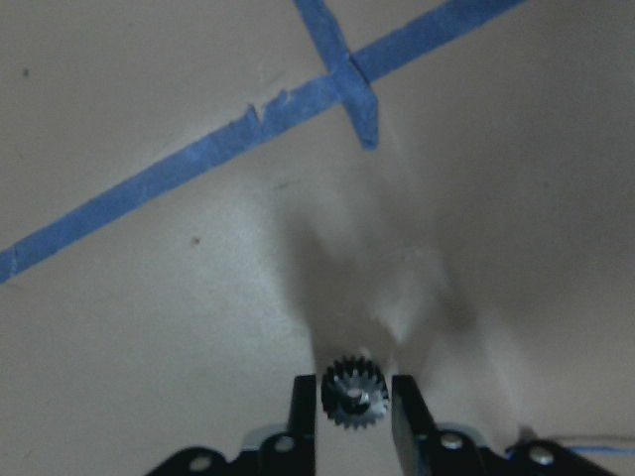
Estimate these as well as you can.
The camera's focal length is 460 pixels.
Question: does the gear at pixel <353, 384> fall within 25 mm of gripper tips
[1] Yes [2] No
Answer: 1

